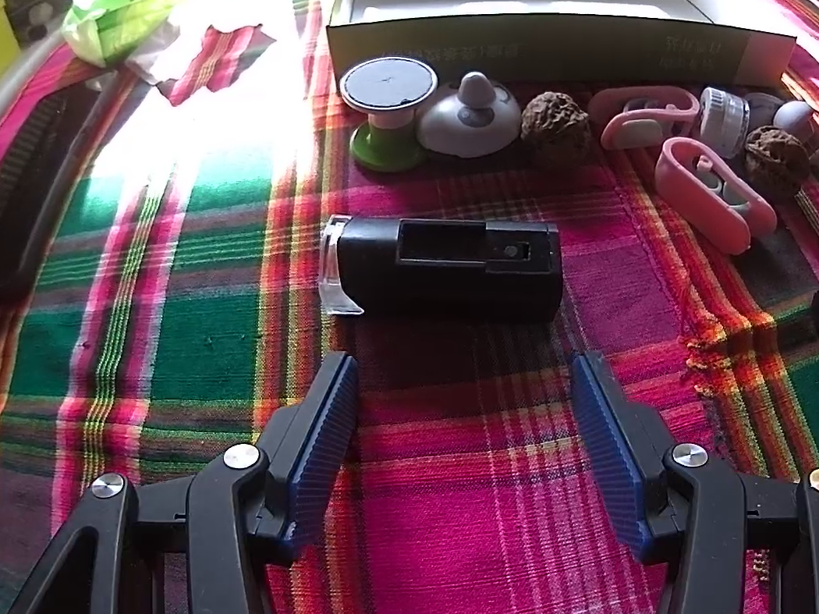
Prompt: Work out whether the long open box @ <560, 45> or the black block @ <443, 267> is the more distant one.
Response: I'd go with the long open box.

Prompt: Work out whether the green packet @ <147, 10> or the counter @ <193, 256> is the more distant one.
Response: I'd go with the green packet.

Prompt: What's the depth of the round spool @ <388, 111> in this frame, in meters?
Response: The camera is 0.151 meters from the round spool @ <388, 111>.

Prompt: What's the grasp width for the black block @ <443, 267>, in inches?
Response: 1.0 inches wide.

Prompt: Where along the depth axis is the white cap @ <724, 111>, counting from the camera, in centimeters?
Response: It's about 16.9 centimeters away.

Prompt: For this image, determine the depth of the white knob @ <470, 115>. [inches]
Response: Estimated at 6.5 inches.

